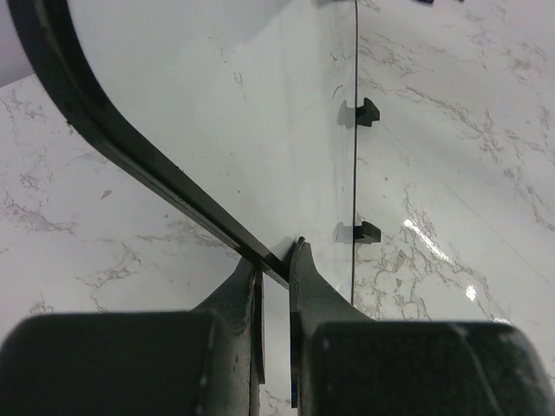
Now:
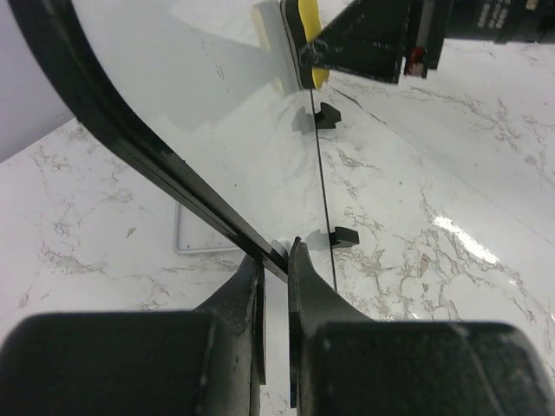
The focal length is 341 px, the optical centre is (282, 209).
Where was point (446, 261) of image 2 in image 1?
[421, 259]
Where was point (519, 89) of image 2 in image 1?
[506, 105]
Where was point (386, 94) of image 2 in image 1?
[381, 90]
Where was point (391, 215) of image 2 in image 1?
[374, 209]
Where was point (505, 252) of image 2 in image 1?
[475, 257]
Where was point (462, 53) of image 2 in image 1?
[458, 61]
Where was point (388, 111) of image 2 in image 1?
[382, 107]
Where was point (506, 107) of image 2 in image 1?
[493, 119]
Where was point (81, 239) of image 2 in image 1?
[50, 195]
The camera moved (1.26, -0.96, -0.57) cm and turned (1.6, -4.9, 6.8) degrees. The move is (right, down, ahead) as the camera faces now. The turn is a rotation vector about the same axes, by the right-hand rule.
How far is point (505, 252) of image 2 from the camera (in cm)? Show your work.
In image 1: (475, 257)
Lens distortion: small
With the camera's turn undone = (475, 257) rotated by (-1.6, 4.9, -6.8) degrees = (522, 243)
Parallax in x = 522 − 505 = 17 px
Pixels from centre = 522 − 282 = 240 px
Depth = (focal length × move right − pixels from centre × move ahead) / parallax = (341 × 1.26 − 240 × (-0.57)) / 17 = (429.66 − (-136.8)) / 17 = 566.46 / 17 = 33.3 cm
